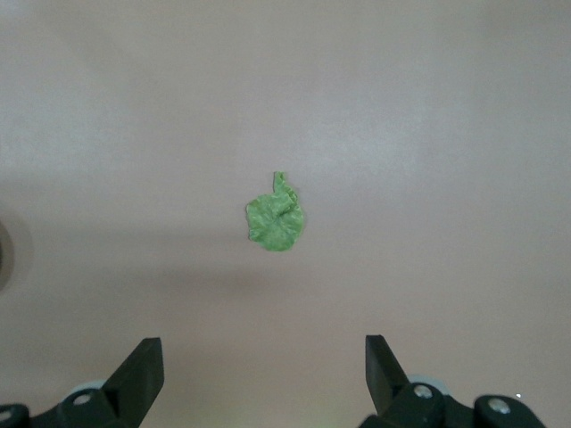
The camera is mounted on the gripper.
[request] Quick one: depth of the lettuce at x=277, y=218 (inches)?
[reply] Roughly 25.2 in
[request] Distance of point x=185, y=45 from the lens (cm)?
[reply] Roughly 60.7 cm
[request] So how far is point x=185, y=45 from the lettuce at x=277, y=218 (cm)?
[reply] Roughly 35.0 cm
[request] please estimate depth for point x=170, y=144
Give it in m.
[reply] Roughly 0.630 m
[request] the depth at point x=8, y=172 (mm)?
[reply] Roughly 644 mm
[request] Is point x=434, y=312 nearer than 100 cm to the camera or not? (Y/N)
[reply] Y
